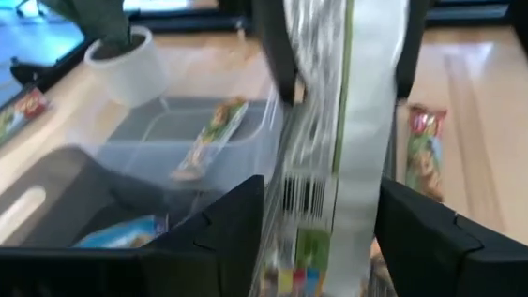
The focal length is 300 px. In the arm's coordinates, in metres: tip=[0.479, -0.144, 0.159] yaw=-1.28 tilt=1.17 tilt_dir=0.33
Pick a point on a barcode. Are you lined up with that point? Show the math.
Barcode: pixel (305, 196)
Going straight down, the gripper lands at: (306, 187)
Gap right in the picture ≈ -0.001 m
Gap up in the picture ≈ -0.014 m
Picture right, in the arm's axes = (cos(yaw), sin(yaw)) = (cos(-1.28), sin(-1.28)) = (0.287, -0.958)
Picture up, in the arm's axes = (-sin(yaw), cos(yaw)) = (0.958, 0.287)
Move = gap right * picture right + gap up * picture up = -0.001 * (0.287, -0.958) + (-0.014) * (0.958, 0.287) = (-0.014, -0.003) m
Target = tip + move = (0.479, -0.144) + (-0.014, -0.003) = (0.465, -0.147) m
Length of the move = sqrt((-0.014)^2 + (-0.003)^2) = 0.014 m
Lined up (within 0.02 m)? 0.014 < 0.02, so yes
